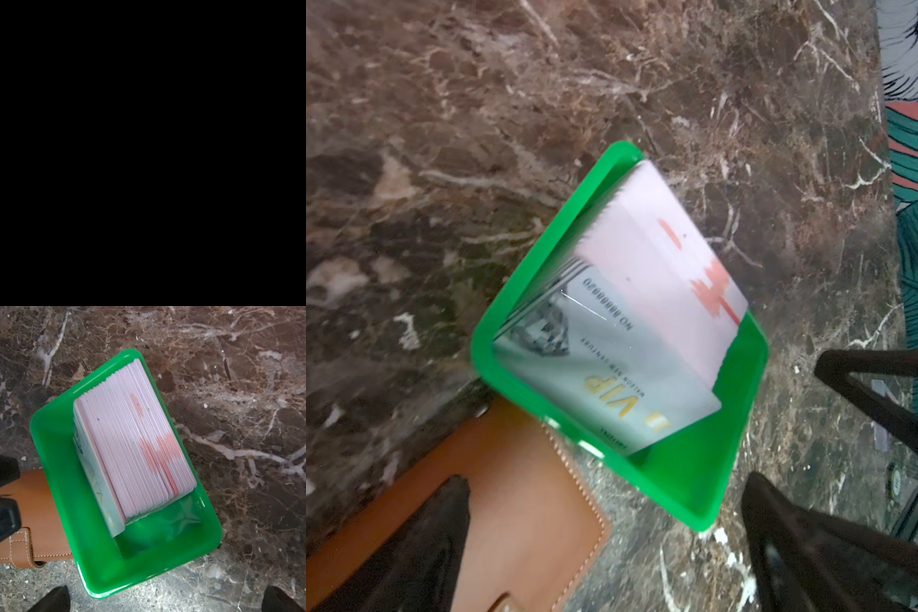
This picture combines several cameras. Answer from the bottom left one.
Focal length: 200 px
Question: Tell me the distance between the camera and the bright green tray located at (97, 560). No need to be exact.
Answer: 0.14 meters

Question: how far forward along the gripper's pointing direction is the credit cards located at (137, 445) relative to the finger tips
No need to be exact.
Answer: 0.06 meters

Question: which way to nudge the arm for the credit cards located at (137, 445), left or right
Answer: Left

Question: Is the bright green tray located at (97, 560) to the gripper's left or to its right?
Answer: Left

Question: Is it an upward or downward move in the gripper's image to point at the credit cards located at (137, 445)?
Answer: Up

